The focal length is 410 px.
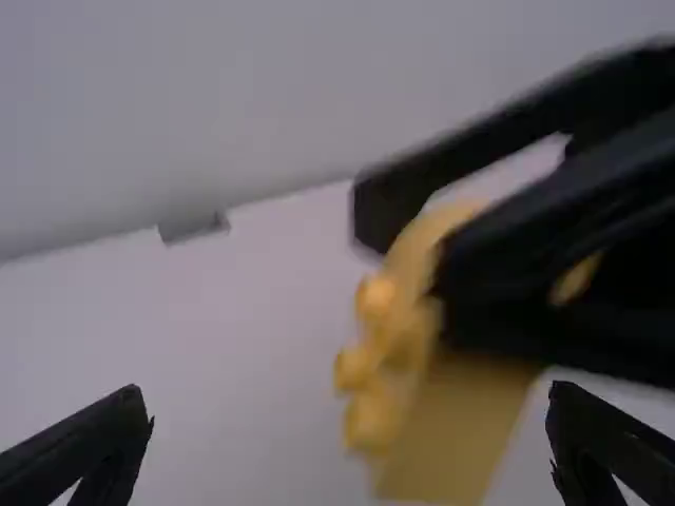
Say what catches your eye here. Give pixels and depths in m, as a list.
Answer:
- yellow block [449,423]: 0.065 m

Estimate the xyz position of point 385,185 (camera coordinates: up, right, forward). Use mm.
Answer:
(15, 8, 83)

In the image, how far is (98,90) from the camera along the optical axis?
1.062 ft

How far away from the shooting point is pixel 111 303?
340mm

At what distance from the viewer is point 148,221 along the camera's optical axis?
42.1cm

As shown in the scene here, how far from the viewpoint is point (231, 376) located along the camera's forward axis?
30.9cm

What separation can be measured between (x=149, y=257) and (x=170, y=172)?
0.286ft

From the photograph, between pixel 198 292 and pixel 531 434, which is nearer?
pixel 531 434

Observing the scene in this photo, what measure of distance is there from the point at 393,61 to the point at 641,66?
397 mm

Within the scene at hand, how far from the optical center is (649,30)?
64.2 centimetres

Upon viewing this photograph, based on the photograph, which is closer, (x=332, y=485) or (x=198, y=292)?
(x=332, y=485)

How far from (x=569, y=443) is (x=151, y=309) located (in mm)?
329

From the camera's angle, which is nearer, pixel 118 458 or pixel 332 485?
pixel 118 458

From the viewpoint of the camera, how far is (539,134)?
0.088 m

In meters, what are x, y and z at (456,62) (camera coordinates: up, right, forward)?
(0.235, 0.132, 0.495)

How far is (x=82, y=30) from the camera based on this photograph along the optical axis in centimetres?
29.4

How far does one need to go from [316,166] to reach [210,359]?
0.267m

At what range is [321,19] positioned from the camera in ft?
1.237
